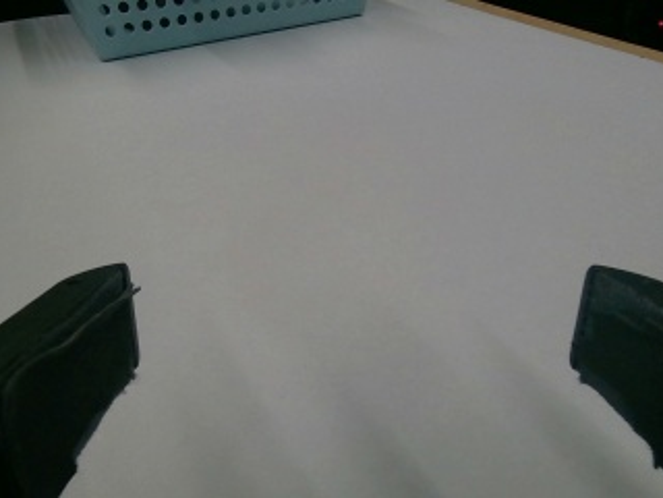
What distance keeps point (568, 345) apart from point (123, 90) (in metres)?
0.322

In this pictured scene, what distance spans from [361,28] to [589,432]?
405 mm

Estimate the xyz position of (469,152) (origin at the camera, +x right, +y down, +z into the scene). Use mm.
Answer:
(80, -56, 265)

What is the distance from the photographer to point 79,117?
291 mm

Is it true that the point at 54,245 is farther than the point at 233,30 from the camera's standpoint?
No

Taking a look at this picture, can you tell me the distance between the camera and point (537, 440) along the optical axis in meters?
0.136

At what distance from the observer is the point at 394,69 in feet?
1.180

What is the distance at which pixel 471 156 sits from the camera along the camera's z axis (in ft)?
0.861

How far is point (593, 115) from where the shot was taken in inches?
12.00

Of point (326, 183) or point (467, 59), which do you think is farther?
point (467, 59)

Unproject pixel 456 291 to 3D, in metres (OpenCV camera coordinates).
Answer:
(0.050, 0.017, 0.182)

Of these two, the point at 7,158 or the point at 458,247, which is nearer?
the point at 458,247

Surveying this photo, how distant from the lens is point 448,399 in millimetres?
146

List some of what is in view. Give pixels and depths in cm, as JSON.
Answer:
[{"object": "basket", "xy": [208, 21], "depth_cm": 38.8}]

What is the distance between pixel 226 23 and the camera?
1.307ft

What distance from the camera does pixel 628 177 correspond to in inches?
9.74

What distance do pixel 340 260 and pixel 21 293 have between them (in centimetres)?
13.1

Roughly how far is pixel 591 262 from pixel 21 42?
0.474 m
